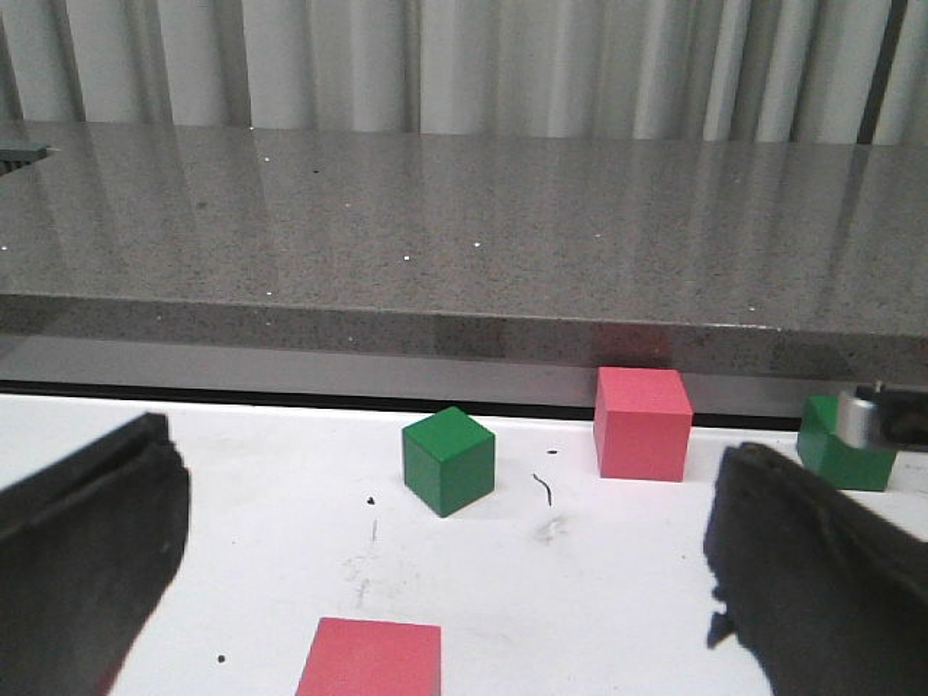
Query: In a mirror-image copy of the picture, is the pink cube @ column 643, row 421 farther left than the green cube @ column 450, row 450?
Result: yes
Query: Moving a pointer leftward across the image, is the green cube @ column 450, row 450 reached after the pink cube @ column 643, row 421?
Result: yes
